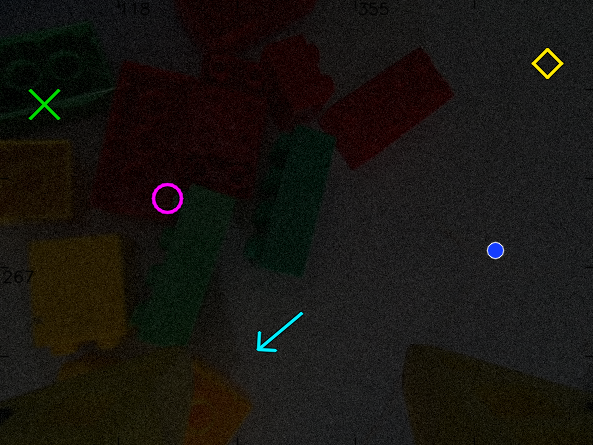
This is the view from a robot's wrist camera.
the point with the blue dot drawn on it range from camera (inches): 9
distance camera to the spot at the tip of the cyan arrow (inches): 7
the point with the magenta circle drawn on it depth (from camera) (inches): 6
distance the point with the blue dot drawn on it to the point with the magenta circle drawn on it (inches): 7
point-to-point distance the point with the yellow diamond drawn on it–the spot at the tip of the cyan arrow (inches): 10
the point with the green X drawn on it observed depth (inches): 6
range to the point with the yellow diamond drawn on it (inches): 10
